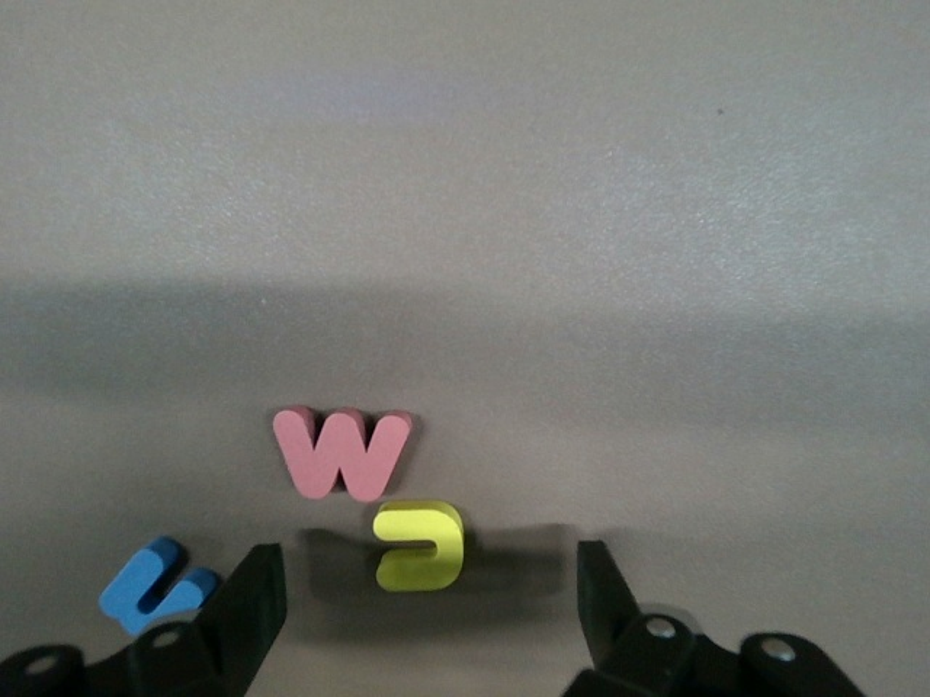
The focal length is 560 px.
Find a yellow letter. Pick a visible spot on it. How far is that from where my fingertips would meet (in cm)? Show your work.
Where the fingertips would meet: pixel (431, 555), depth ≈ 16.4 cm
Yellow letter: pixel (401, 522), depth ≈ 15.1 cm
Forward = object depth − fingertip depth = 15.1 − 16.4 = -1.3 cm
Right of the fingertips ≈ -0.7 cm
Down from the fingertips ≈ -1.4 cm
Straight-line distance = √(forward² + right² + down²) = √((-1.3)² + (-0.7)² + (-1.4)²) = 2.0 cm
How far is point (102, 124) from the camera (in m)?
0.148
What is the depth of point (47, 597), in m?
0.165
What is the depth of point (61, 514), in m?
0.162
